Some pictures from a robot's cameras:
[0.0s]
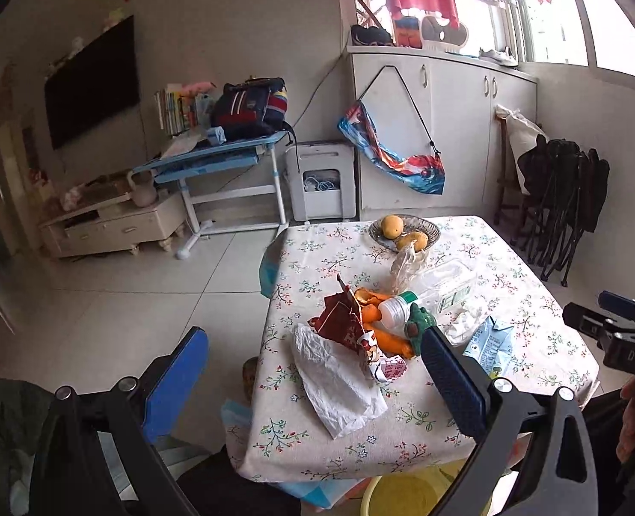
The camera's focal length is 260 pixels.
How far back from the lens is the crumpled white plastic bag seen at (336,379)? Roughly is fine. Maybe 29 cm.
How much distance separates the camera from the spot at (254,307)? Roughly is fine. It's 106 cm away.
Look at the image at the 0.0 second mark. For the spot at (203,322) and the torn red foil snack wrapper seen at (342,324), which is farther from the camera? The spot at (203,322) is further.
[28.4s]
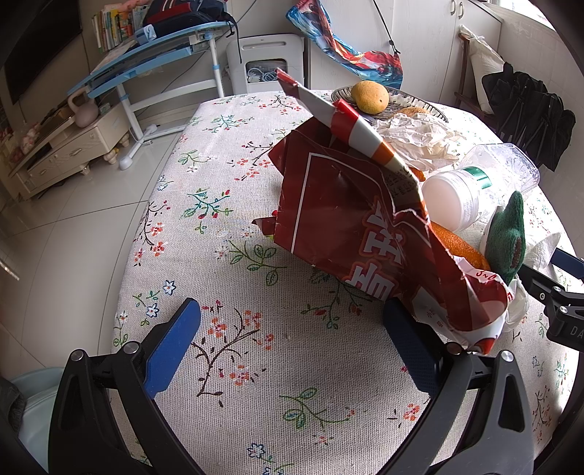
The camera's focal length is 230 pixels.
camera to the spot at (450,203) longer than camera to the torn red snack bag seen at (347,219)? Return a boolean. true
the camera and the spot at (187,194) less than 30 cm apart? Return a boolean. true
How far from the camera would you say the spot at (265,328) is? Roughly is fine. Close to 11 cm.
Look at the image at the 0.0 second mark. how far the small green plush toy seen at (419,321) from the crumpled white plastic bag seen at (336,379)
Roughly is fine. I get 13 cm.
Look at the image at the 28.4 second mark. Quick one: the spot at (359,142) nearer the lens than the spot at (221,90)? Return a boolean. true
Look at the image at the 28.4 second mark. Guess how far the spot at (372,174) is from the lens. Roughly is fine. The spot at (372,174) sits about 7 cm away.
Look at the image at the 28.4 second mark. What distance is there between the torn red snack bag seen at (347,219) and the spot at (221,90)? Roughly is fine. That's roughly 117 cm.
